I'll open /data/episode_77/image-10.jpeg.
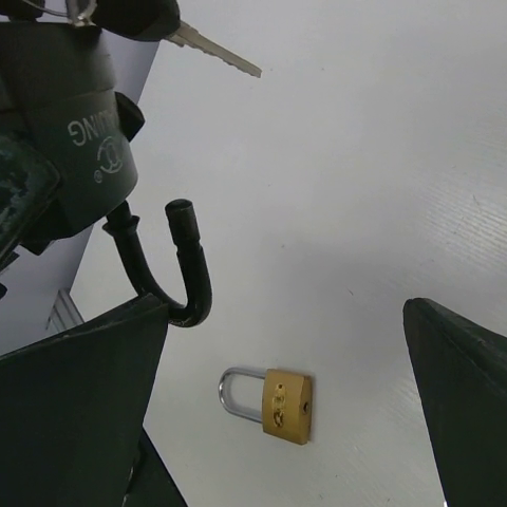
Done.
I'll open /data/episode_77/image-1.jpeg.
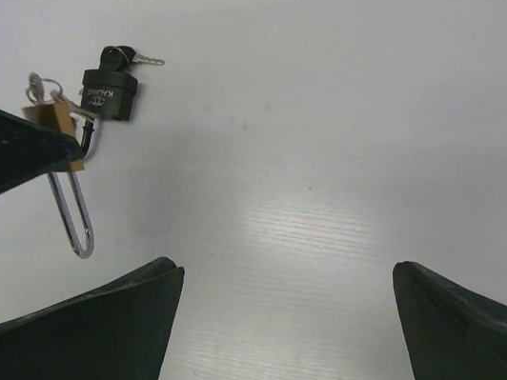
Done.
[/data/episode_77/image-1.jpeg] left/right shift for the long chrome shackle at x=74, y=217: 238 millimetres left
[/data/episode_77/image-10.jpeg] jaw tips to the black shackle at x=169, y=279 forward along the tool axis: 230 millimetres
